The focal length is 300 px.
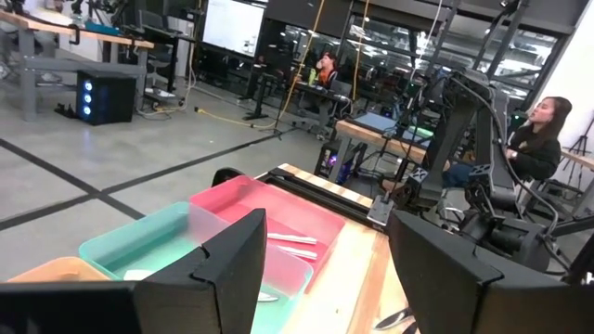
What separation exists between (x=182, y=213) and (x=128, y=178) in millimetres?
1923

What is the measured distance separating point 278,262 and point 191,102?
441.7 cm

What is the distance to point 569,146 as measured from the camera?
356.1 cm

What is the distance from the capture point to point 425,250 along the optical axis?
80 millimetres

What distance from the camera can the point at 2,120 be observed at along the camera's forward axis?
2384mm

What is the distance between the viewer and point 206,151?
9.672ft

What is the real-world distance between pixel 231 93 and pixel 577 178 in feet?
16.653

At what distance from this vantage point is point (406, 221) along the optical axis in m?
0.093

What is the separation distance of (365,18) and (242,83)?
2.329 m

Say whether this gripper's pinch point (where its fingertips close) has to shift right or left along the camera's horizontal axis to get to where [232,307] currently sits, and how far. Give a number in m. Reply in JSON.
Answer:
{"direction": "left", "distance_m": 0.026}

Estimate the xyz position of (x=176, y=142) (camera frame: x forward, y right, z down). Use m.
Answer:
(2.962, -1.218, -0.271)

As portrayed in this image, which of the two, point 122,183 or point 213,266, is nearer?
point 213,266

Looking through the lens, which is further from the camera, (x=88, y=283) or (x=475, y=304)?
(x=475, y=304)

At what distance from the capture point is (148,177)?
2.219 metres

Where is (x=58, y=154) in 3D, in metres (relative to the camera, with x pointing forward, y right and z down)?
(2.157, -1.757, -0.111)

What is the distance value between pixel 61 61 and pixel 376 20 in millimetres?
3503

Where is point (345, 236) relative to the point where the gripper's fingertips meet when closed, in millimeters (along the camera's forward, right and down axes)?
(565, 92, 130)

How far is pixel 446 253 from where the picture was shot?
2.80 inches

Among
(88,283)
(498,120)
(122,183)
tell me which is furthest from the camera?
(122,183)

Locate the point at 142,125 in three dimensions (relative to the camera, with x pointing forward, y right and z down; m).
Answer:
(3.120, -1.646, -0.460)

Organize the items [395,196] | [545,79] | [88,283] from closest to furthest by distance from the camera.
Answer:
1. [88,283]
2. [395,196]
3. [545,79]

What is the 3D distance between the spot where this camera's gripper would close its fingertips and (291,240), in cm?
49.7

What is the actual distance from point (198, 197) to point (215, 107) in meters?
4.307

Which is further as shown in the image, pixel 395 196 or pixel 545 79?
pixel 545 79

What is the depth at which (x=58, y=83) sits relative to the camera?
2.703m

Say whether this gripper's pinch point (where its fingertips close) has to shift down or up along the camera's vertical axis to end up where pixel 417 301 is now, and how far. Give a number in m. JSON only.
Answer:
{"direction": "down", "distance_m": 0.018}

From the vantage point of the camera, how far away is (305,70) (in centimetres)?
382.7
